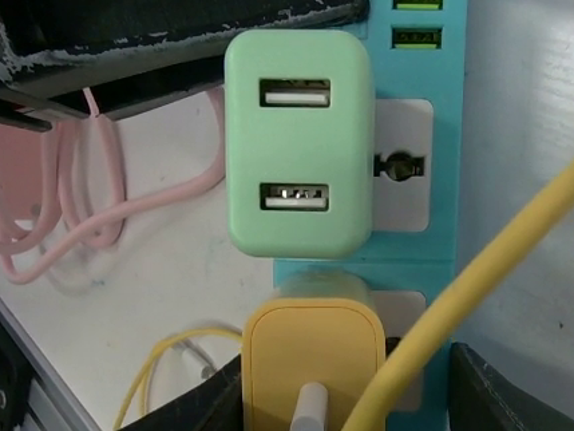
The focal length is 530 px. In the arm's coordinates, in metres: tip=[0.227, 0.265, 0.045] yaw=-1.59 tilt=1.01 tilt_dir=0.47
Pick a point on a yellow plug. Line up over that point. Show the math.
Yellow plug: at (278, 351)
Where the gripper would land: (427, 342)
Offset right in the picture ≈ 0.014 m (as if seen from straight overhead; perspective puts the point's pixel left of the landing spot)
Offset up in the picture ≈ 0.008 m
Picture right, in the arm's axes = (cos(yaw), sin(yaw)) = (cos(-1.59), sin(-1.59)) = (-0.019, -1.000)
Picture up, in the arm's axes = (-sin(yaw), cos(yaw)) = (1.000, -0.019)
Move = offset right × picture right + offset up × picture up = 0.014 × (-0.019, -1.000) + 0.008 × (1.000, -0.019) = (0.008, -0.014) m
Target = tip + move = (0.227, 0.265) + (0.008, -0.014) = (0.235, 0.251) m
Length of the move = √(0.008² + (-0.014)²) = 0.016 m
Already lined up (within 0.02 m)? 0.016 < 0.02, so yes
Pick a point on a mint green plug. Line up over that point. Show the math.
Mint green plug: at (297, 143)
Where the gripper would land: (427, 342)
Offset right in the picture ≈ 0.021 m (as if seen from straight overhead; perspective puts the point's pixel left of the landing spot)
Offset up in the picture ≈ 0.047 m
Picture right, in the arm's axes = (cos(yaw), sin(yaw)) = (cos(-1.59), sin(-1.59)) = (-0.019, -1.000)
Picture up, in the arm's axes = (-sin(yaw), cos(yaw)) = (1.000, -0.019)
Move = offset right × picture right + offset up × picture up = 0.021 × (-0.019, -1.000) + 0.047 × (1.000, -0.019) = (0.047, -0.022) m
Target = tip + move = (0.227, 0.265) + (0.047, -0.022) = (0.274, 0.243) m
Length of the move = √(0.047² + (-0.022)²) = 0.052 m
Already lined up (within 0.02 m)? 0.052 ≥ 0.02, so no
